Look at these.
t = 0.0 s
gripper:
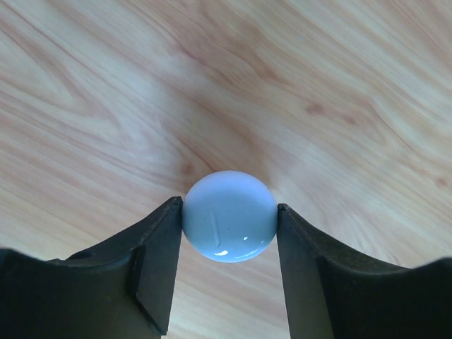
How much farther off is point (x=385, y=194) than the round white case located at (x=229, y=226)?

4.2 cm

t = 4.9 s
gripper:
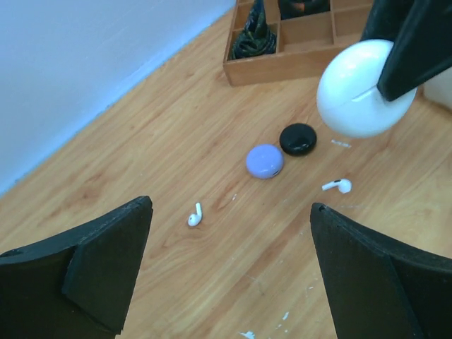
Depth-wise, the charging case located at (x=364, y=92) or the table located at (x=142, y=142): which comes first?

The charging case

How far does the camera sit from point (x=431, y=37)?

11.3 cm

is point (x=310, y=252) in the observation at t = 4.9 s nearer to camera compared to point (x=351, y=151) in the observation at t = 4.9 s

Yes

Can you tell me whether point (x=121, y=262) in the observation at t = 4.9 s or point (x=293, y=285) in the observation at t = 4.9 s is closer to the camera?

Point (x=121, y=262) in the observation at t = 4.9 s

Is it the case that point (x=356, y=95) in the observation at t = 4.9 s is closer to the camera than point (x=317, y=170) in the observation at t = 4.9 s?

Yes

